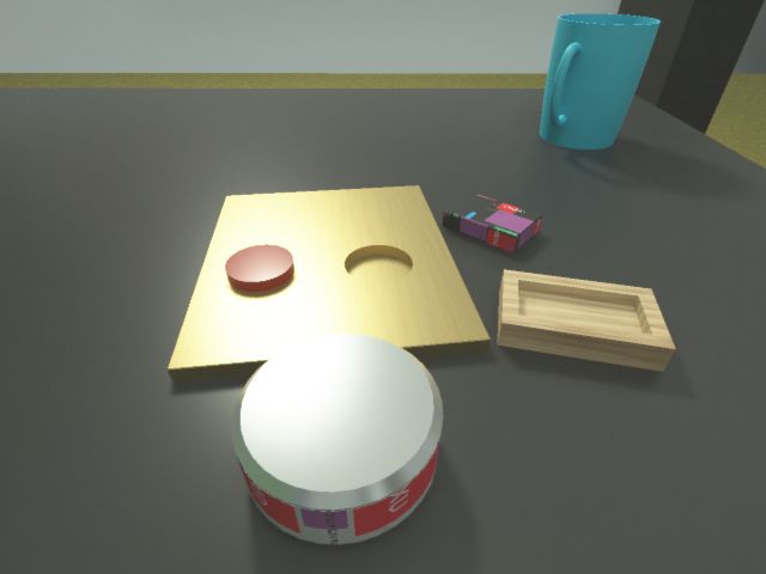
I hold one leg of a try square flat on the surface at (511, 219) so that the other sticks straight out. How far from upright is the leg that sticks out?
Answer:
approximately 0°
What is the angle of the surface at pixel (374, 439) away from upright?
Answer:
approximately 90°
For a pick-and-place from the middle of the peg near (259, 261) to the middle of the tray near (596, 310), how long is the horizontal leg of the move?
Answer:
approximately 0.200 metres
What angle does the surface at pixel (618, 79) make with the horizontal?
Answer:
approximately 88°
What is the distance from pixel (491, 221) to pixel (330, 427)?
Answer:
approximately 0.223 metres
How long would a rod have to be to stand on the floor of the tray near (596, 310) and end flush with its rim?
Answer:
approximately 0.008 metres
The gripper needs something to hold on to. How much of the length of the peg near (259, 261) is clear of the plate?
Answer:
approximately 0.008 metres
